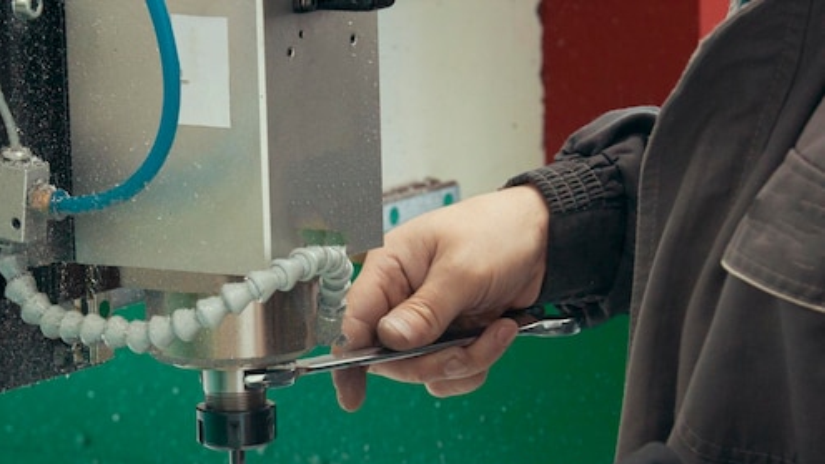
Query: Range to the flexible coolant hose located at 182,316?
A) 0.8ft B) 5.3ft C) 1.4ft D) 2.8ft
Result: B)
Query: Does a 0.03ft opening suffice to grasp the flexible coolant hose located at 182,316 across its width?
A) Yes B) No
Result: B)
